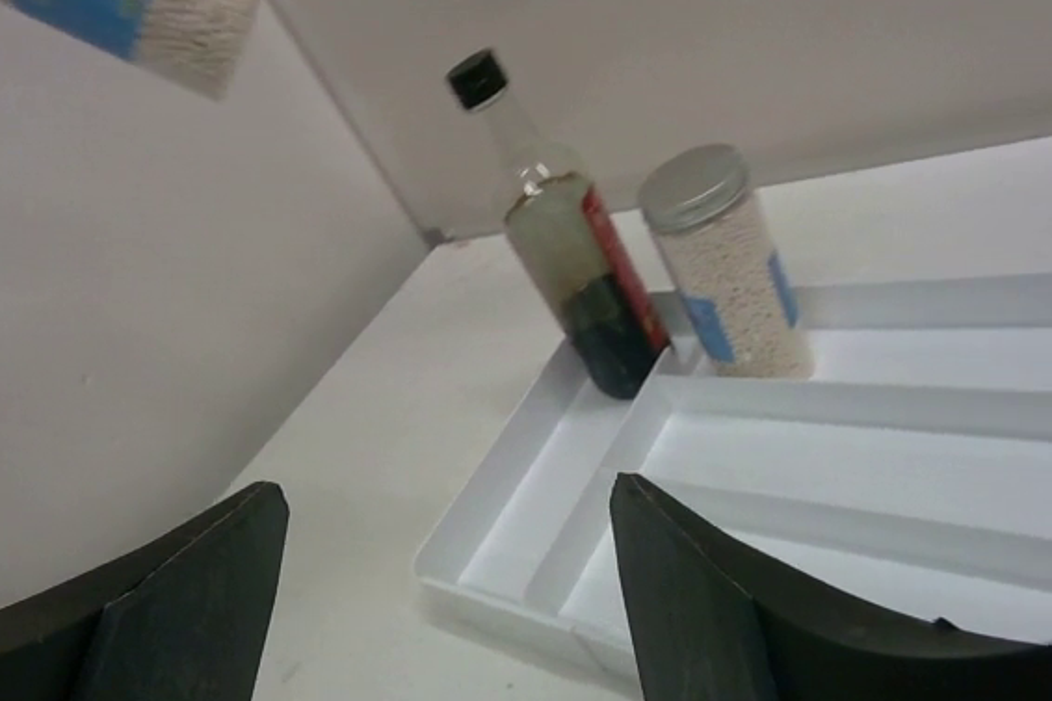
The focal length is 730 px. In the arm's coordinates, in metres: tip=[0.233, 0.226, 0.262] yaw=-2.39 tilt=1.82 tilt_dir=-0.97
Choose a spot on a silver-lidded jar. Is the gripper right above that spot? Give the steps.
Silver-lidded jar: pixel (701, 211)
Spot straight below the gripper: below the picture
Offset right in the picture ≈ 0.092 m
Offset up in the picture ≈ 0.249 m
Picture right, in the arm's axes = (cos(yaw), sin(yaw)) = (cos(-2.39), sin(-2.39)) = (-0.731, -0.683)
Picture up, in the arm's axes = (-sin(yaw), cos(yaw)) = (0.683, -0.731)
Move = offset right * picture right + offset up * picture up = 0.092 * (-0.731, -0.683) + 0.249 * (0.683, -0.731) = (0.103, -0.245) m
Target = tip + move = (0.233, 0.226) + (0.103, -0.245) = (0.336, -0.019) m
Length of the move = sqrt(0.103^2 + (-0.245)^2) = 0.266 m
Lined up (within 0.02 m)? 0.266 >= 0.02, so no
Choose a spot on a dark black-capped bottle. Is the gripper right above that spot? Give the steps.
Dark black-capped bottle: pixel (562, 233)
Spot straight below the gripper: below the picture
Offset right in the picture ≈ 0.021 m
Offset up in the picture ≈ 0.312 m
Picture right, in the arm's axes = (cos(yaw), sin(yaw)) = (cos(-2.39), sin(-2.39)) = (-0.731, -0.683)
Picture up, in the arm's axes = (-sin(yaw), cos(yaw)) = (0.683, -0.731)
Move = offset right * picture right + offset up * picture up = 0.021 * (-0.731, -0.683) + 0.312 * (0.683, -0.731) = (0.198, -0.242) m
Target = tip + move = (0.233, 0.226) + (0.198, -0.242) = (0.431, -0.016) m
Length of the move = sqrt(0.198^2 + (-0.242)^2) = 0.313 m
Lined up (within 0.02 m)? 0.313 >= 0.02, so no
